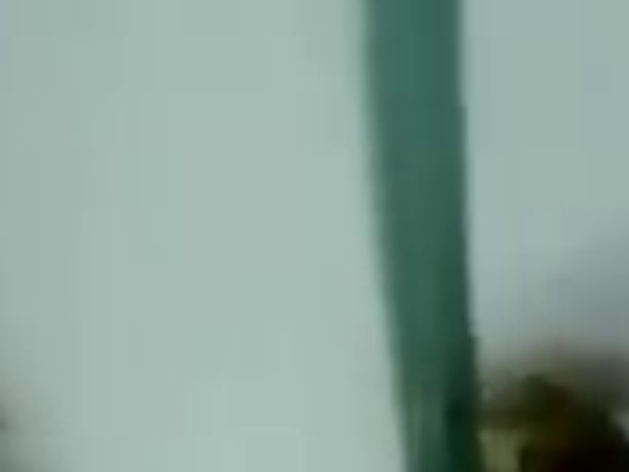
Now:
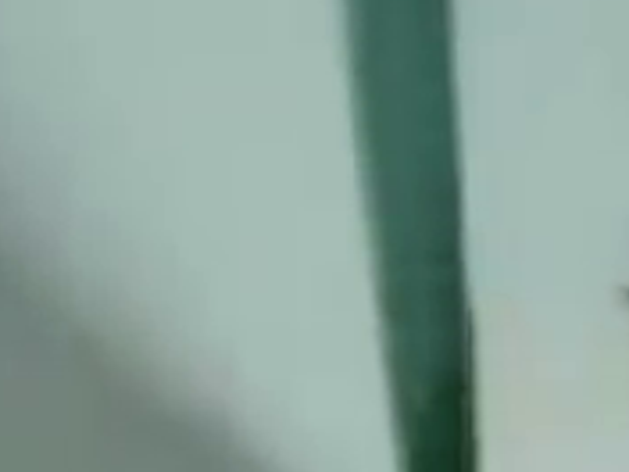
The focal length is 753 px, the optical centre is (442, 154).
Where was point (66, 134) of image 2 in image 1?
out of view
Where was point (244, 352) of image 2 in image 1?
[38, 352]
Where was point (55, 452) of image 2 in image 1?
out of view
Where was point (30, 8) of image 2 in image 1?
out of view
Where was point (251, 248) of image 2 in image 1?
[79, 243]
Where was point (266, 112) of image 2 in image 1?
[141, 104]
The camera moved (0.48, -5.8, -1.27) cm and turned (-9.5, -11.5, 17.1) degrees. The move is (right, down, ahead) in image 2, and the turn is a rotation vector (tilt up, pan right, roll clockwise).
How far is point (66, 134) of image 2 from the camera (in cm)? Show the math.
Match in image 1: out of view, so can't triangulate
Depth by eye ≈ 94.5 cm
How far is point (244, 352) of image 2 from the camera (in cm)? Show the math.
Match in image 1: (38, 352)
Lens distortion: too large to triangulate
Depth by eye ≈ 120.7 cm
